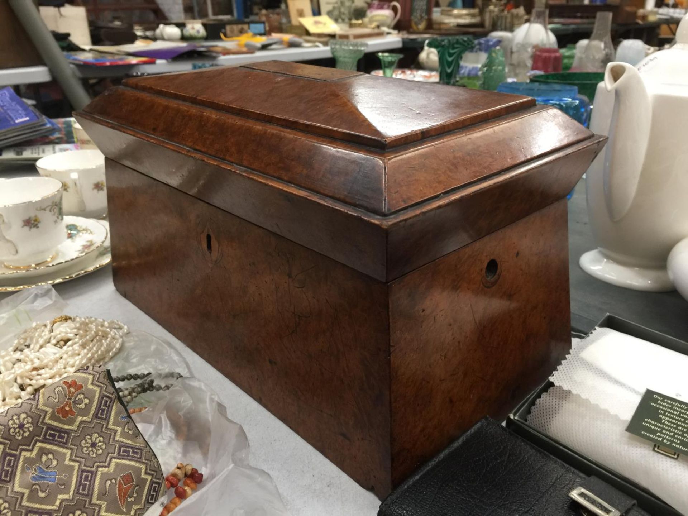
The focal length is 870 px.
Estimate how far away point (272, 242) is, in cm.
51.0
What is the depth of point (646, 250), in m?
0.612
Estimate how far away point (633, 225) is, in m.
0.606
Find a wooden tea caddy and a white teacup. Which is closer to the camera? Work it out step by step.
Wooden tea caddy: at (349, 247), depth ≈ 47.1 cm
White teacup: at (79, 181), depth ≈ 69.9 cm
Compare the depths: 47.1 < 69.9
Closer: wooden tea caddy
